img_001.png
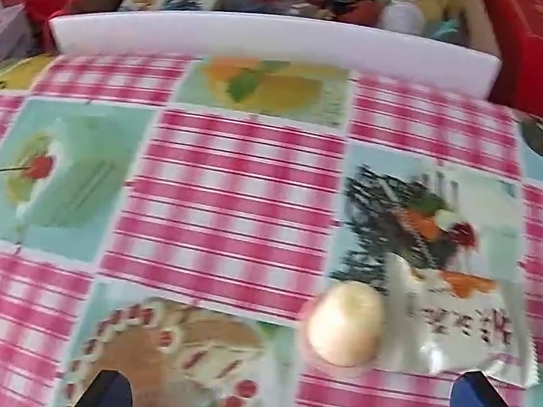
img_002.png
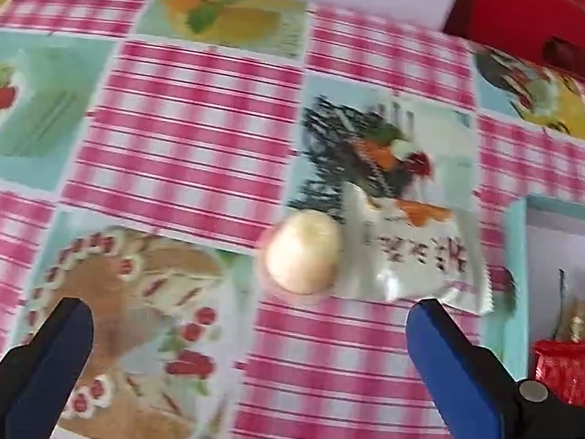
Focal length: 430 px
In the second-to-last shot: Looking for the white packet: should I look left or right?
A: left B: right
B: right
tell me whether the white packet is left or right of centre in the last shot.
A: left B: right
B: right
